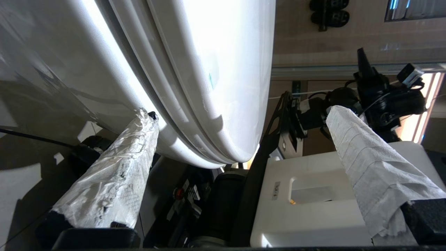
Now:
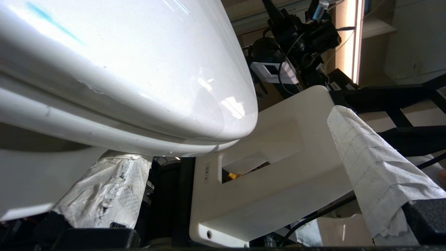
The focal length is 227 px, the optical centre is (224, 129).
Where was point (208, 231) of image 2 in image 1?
[267, 244]
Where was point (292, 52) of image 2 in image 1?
[372, 108]
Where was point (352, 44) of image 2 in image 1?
[417, 120]
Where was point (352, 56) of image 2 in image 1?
[414, 132]
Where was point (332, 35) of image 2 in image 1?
[418, 102]
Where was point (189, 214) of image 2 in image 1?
[252, 224]
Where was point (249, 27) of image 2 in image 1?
[319, 76]
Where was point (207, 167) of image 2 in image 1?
[277, 185]
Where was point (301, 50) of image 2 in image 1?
[381, 108]
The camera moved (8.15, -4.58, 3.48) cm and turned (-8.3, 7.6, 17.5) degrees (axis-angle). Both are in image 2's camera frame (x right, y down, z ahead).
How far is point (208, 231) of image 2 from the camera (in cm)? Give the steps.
Same point in image 1: (267, 244)
Lens distortion: small
With the camera's turn undone = (267, 244) rotated by (8.3, -7.6, -17.5) degrees = (260, 191)
Shift in x = 260 - 208 = 52 px
Pixels from centre = 260 - 224 = 36 px
Depth = (focal length · move right - pixels from centre · move ahead) / shift = (227 · 8.15 - 36 · 3.48) / 52 = (1850.05 - 125.28) / 52 = 1724.77 / 52 = 33.2 cm
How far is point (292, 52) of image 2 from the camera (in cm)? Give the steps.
Same point in image 1: (372, 108)
Lens distortion: small
With the camera's turn undone = (372, 108) rotated by (8.3, -7.6, -17.5) degrees = (320, 39)
Shift in x = 320 - 292 = 28 px
Pixels from centre = 320 - 224 = 96 px
Depth = (focal length · move right - pixels from centre · move ahead) / shift = (227 · 8.15 - 96 · 3.48) / 28 = (1850.05 - 334.08) / 28 = 1515.97 / 28 = 54.1 cm
